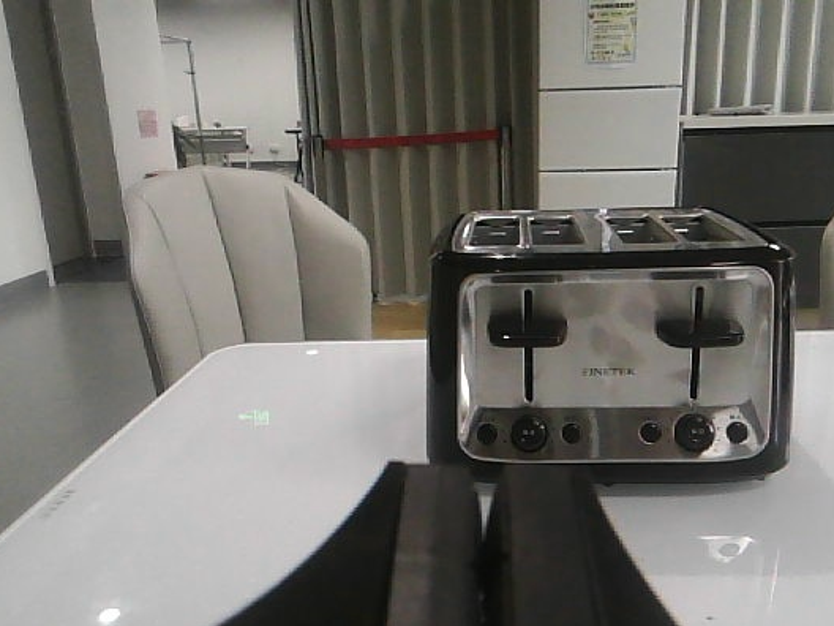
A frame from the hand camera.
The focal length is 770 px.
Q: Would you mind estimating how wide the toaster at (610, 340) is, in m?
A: 0.250
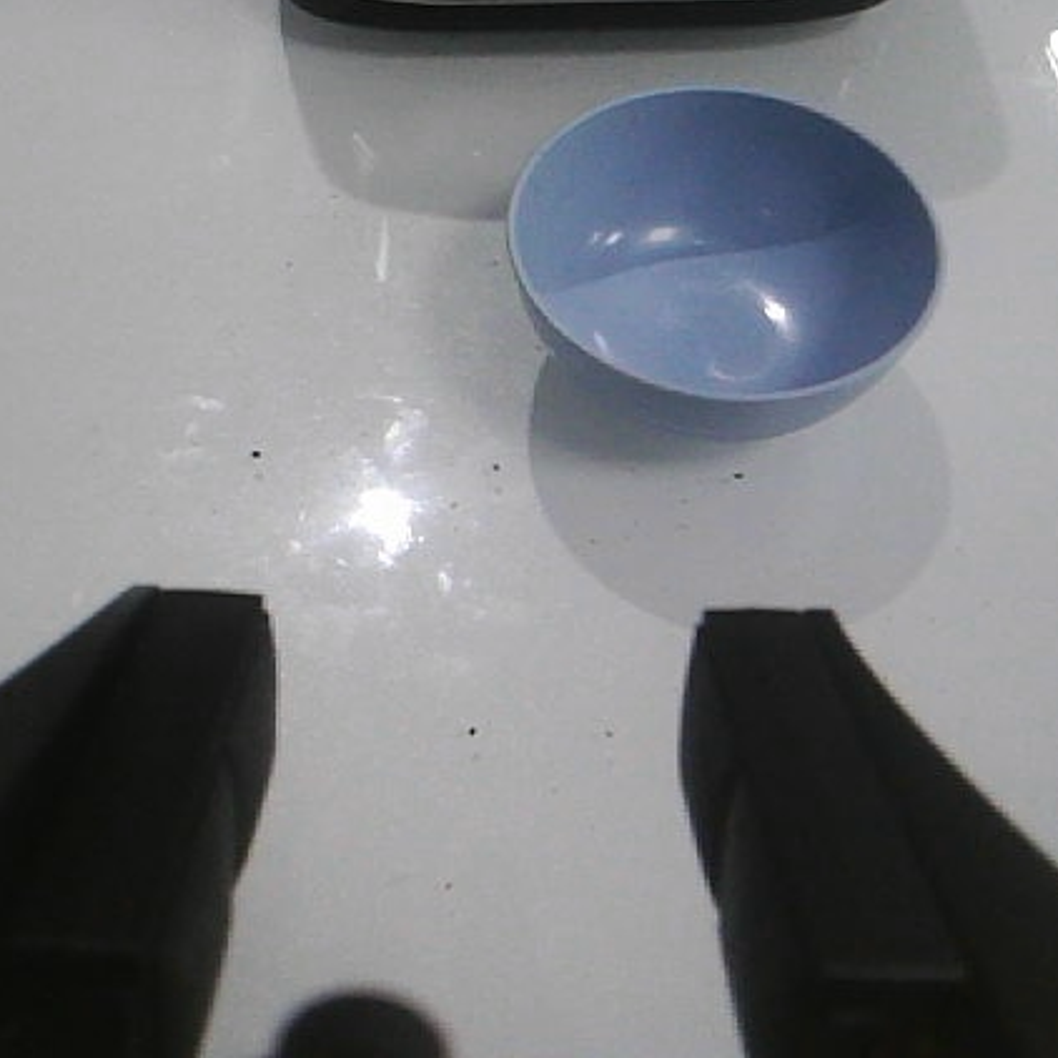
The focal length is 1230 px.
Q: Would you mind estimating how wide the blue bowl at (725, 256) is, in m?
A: 0.131
